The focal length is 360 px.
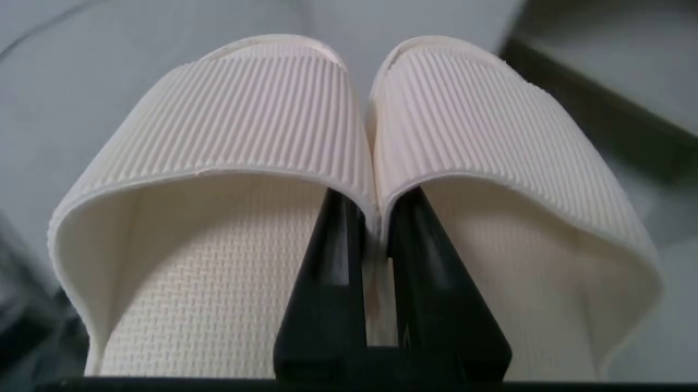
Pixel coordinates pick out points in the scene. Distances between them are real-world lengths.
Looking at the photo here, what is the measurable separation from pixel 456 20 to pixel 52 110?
99.1cm

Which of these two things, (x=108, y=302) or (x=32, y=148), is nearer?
(x=108, y=302)

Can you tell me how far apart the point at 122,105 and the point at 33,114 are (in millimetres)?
252

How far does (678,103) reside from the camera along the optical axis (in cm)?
31.4

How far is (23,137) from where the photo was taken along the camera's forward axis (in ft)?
2.830

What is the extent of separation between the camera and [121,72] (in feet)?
2.881

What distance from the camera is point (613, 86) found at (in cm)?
32.7

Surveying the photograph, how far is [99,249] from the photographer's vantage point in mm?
113

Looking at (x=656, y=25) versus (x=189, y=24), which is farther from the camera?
(x=189, y=24)

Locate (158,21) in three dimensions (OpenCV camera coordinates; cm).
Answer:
(-49.1, -45.4, 92.2)

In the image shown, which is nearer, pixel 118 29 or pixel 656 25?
pixel 656 25

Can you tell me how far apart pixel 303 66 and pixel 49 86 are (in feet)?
3.570

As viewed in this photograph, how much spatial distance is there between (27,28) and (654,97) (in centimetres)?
139.2

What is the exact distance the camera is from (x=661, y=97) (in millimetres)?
316

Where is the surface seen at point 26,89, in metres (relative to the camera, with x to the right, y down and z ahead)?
(-0.827, -0.271, 0.911)

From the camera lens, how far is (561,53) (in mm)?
353

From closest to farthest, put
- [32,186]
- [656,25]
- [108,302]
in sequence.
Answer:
1. [108,302]
2. [656,25]
3. [32,186]

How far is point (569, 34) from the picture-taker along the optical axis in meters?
0.363

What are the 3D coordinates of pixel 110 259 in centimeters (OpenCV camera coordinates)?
(-7.9, 2.2, 11.8)

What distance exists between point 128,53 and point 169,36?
113 mm

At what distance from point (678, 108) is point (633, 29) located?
95 millimetres

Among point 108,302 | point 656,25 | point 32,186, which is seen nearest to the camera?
point 108,302

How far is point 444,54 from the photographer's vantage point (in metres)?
0.155
